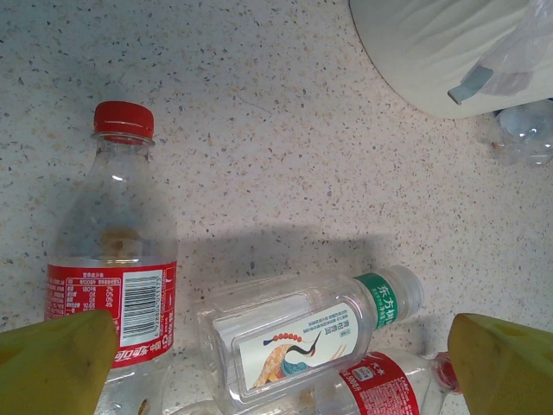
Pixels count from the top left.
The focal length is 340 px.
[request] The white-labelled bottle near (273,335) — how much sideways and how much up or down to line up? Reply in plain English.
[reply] Roughly 0.2 in left and 2.9 in down.
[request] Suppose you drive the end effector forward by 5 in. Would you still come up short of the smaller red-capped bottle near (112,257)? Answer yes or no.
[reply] No.
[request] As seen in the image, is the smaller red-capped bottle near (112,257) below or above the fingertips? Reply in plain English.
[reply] The smaller red-capped bottle near (112,257) appears above the fingertips in the image.
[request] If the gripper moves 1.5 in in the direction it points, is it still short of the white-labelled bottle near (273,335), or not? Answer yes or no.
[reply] Yes.
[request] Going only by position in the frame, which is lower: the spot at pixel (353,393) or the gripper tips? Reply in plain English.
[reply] In the frame, the spot at pixel (353,393) appears lower than the gripper tips.
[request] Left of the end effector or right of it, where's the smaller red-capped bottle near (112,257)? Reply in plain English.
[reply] I'm going with left.
